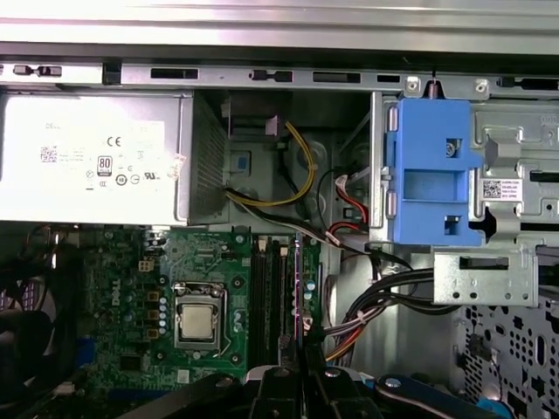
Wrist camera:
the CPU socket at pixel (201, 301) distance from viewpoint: 13.3in.
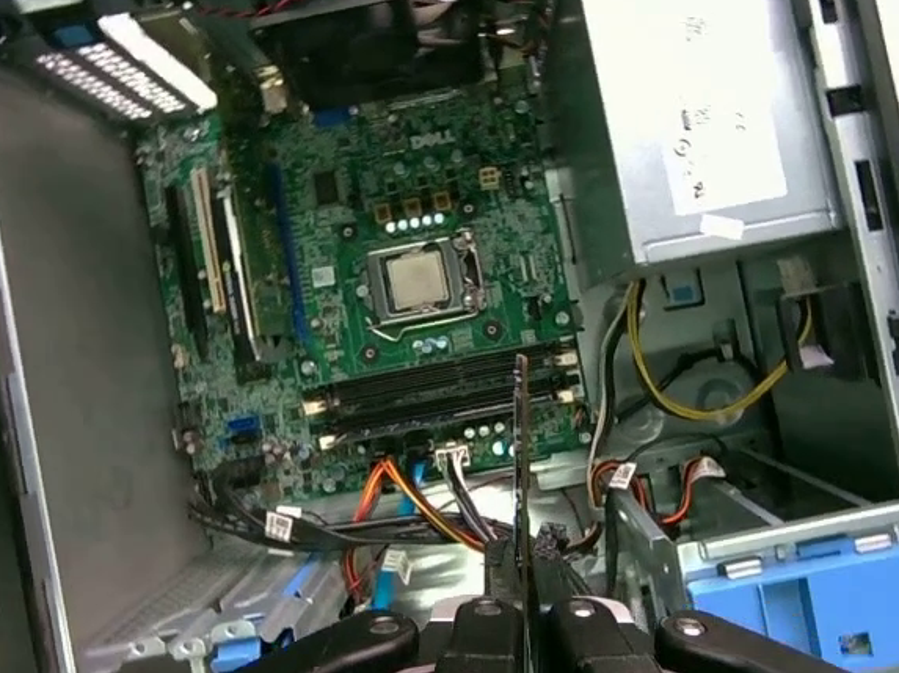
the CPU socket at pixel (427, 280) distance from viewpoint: 14.6in.
